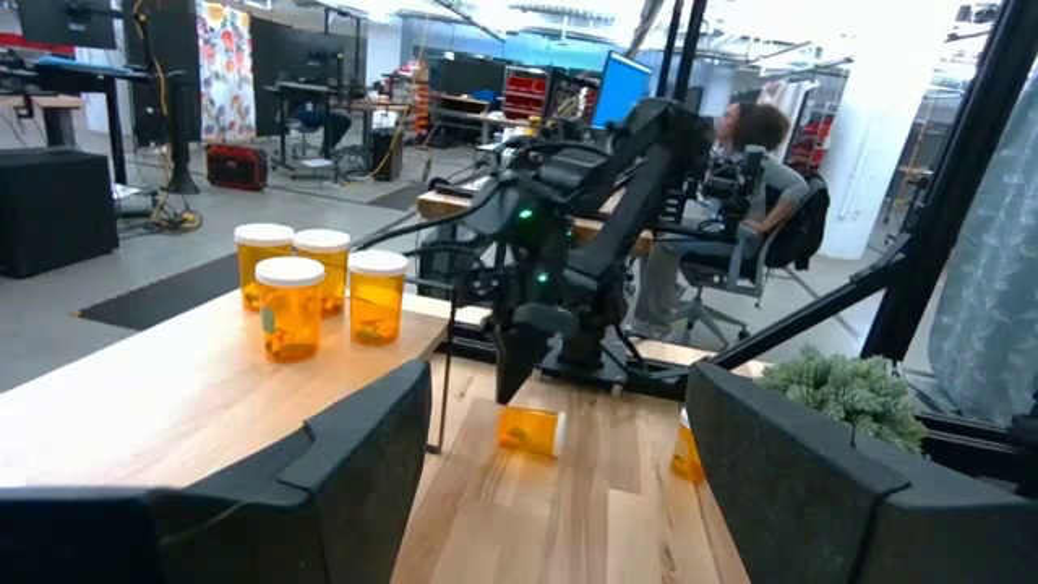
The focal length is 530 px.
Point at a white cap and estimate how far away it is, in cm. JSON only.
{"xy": [283, 273], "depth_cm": 35.9}
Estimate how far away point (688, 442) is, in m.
0.545
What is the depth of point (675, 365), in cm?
72.9
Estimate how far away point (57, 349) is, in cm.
199.8
